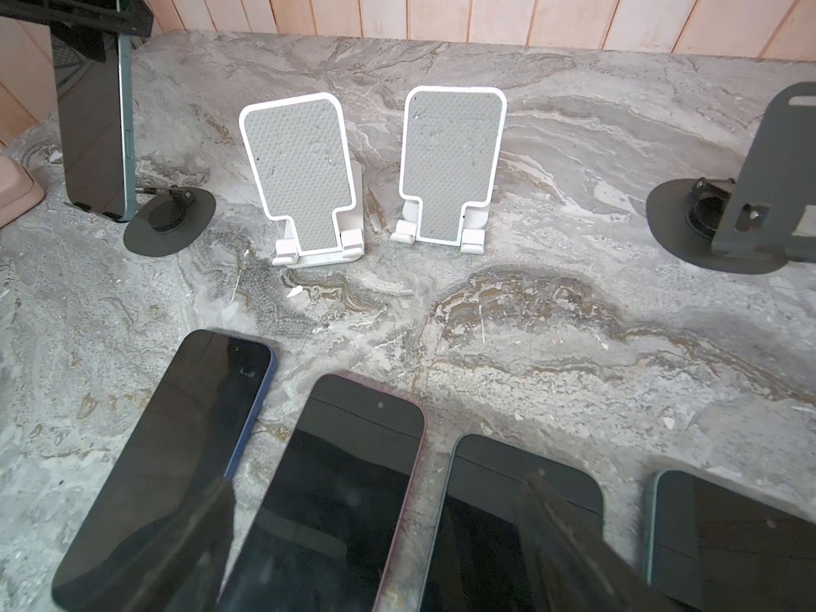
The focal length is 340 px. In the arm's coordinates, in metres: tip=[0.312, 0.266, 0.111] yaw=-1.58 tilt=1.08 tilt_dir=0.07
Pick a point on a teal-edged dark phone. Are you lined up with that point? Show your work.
Teal-edged dark phone: pixel (94, 121)
Spot straight below the gripper: (399, 519)
Error right in the image ~ -0.195 m
Error up in the image ~ 0.223 m
Image right, in the arm's axes = (cos(yaw), sin(yaw)) = (cos(-1.58), sin(-1.58)) = (-0.009, -1.000)
Image up, in the arm's axes = (-sin(yaw), cos(yaw)) = (1.000, -0.009)
Move = error right * image right + error up * image up = -0.195 * (-0.009, -1.000) + 0.223 * (1.000, -0.009) = (0.225, 0.193) m
New position = tip + move = (0.312, 0.266) + (0.225, 0.193) = (0.537, 0.459) m
Distance to move = sqrt(0.225**2 + 0.193**2) = 0.296 m
Lined up (within 0.02 m)? 0.296 >= 0.02, so no
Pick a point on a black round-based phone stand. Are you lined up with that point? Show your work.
Black round-based phone stand: pixel (171, 225)
Spot straight below the gripper: (399, 519)
Error right in the image ~ -0.194 m
Error up in the image ~ 0.217 m
Image right, in the arm's axes = (cos(yaw), sin(yaw)) = (cos(-1.58), sin(-1.58)) = (-0.009, -1.000)
Image up, in the arm's axes = (-sin(yaw), cos(yaw)) = (1.000, -0.009)
Move = error right * image right + error up * image up = -0.194 * (-0.009, -1.000) + 0.217 * (1.000, -0.009) = (0.219, 0.192) m
New position = tip + move = (0.312, 0.266) + (0.219, 0.192) = (0.531, 0.458) m
Distance to move = sqrt(0.219**2 + 0.192**2) = 0.291 m
Lined up (within 0.02 m)? 0.291 >= 0.02, so no
